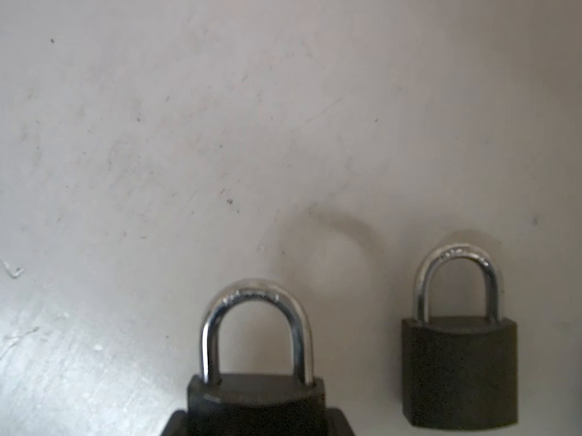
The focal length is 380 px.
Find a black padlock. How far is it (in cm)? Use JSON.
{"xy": [258, 432], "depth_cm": 8.0}
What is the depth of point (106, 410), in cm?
12.0
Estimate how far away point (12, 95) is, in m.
0.117
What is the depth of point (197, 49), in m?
0.118
